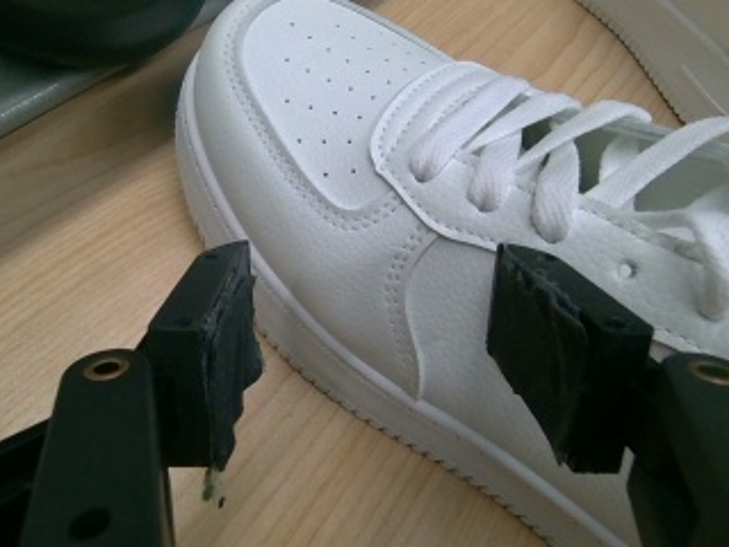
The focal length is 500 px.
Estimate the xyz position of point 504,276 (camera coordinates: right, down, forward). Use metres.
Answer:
(0.027, 0.001, 0.097)

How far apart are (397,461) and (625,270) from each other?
3.76 inches

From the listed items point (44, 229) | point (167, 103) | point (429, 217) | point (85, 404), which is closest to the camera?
point (85, 404)

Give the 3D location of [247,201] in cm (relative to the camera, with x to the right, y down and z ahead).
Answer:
(-3.2, -2.0, 13.3)

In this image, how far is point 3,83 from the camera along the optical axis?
166 mm

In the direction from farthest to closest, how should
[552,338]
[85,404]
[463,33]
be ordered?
[463,33] > [552,338] > [85,404]

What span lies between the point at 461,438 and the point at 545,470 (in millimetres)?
20

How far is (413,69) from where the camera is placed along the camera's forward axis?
0.136 metres

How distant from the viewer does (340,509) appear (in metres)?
0.146

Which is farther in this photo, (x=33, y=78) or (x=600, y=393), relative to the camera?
(x=33, y=78)

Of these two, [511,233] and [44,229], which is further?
[44,229]

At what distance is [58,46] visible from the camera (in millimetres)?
157

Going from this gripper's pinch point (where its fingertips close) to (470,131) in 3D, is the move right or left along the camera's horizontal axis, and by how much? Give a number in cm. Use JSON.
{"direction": "right", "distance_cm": 2.2}

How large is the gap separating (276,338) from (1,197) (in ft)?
0.343

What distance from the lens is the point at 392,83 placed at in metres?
0.131

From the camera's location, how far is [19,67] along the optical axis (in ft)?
0.559

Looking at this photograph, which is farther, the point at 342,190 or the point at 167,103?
the point at 167,103

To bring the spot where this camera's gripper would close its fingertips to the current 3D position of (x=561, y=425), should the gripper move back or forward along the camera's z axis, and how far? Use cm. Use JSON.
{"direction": "back", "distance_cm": 3.1}

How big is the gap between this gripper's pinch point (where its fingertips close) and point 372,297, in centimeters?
0.5

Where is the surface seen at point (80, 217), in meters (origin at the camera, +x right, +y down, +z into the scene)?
(-0.097, -0.019, 0.160)

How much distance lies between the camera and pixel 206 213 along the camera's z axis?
0.152m

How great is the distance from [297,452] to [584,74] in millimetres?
251

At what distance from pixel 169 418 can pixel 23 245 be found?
0.386 ft

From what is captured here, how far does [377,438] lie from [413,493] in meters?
0.019

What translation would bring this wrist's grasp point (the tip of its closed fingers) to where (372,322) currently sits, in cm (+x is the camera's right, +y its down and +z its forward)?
(0.1, 1.0, 0.6)

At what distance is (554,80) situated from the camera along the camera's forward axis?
26.9 cm

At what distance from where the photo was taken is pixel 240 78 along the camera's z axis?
0.137 m
